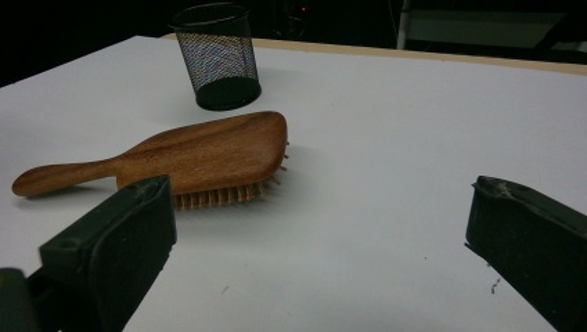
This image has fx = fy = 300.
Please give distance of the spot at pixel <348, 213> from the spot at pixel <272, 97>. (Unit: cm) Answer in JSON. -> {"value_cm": 20.0}
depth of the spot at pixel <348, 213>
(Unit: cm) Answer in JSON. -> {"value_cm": 21.7}
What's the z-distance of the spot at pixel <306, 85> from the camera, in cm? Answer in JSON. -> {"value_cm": 38.4}
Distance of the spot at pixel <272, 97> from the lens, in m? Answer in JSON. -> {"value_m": 0.365}
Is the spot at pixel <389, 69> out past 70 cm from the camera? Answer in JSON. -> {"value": false}
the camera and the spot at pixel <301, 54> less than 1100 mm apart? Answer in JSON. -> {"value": true}
